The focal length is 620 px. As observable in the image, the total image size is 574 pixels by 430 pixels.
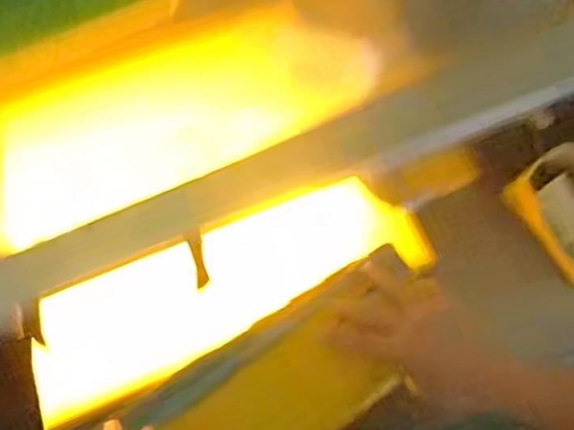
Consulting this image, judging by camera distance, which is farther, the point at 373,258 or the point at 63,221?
the point at 63,221

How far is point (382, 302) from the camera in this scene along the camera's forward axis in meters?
0.62

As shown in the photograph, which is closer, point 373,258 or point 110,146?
point 373,258

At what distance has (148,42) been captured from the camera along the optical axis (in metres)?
0.99

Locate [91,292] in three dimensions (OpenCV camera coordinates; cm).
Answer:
(-32.1, 12.6, 100.3)

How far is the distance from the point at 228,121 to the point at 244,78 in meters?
0.08

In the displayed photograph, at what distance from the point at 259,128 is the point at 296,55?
135mm

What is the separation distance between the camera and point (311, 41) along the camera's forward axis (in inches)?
38.93

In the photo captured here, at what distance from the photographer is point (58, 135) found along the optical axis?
99.3 cm

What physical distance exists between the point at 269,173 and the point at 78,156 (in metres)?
0.32

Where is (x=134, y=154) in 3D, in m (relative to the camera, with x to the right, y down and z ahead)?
(-0.262, -0.103, 1.043)

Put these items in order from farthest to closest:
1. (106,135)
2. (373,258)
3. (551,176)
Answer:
(106,135) > (551,176) > (373,258)

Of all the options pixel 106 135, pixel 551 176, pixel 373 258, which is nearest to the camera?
pixel 373 258

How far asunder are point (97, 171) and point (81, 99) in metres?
0.12

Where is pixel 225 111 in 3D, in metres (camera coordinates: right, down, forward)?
(-0.106, -0.174, 1.038)

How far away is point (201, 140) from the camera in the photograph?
3.462ft

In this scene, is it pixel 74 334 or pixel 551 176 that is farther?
pixel 74 334

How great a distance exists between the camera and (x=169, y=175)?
1061 millimetres

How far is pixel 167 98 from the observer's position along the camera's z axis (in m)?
1.03

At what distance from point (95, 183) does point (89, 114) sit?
11.6 cm

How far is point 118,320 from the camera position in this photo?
1.04m

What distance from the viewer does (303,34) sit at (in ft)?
3.24

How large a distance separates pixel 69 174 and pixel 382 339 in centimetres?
63.5
